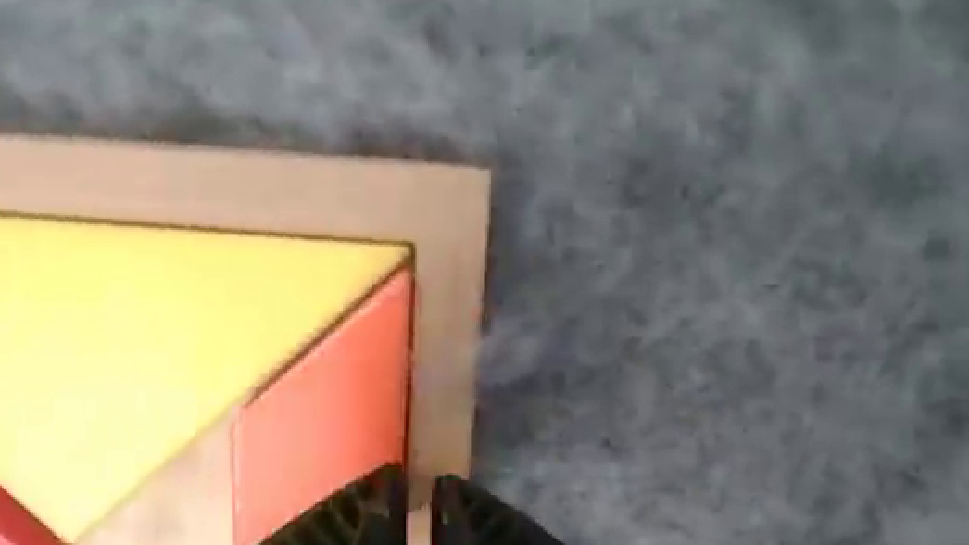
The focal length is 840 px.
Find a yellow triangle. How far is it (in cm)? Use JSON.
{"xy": [67, 351], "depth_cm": 12.3}
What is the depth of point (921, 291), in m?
0.12
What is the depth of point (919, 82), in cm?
11.0
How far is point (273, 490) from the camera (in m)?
0.13
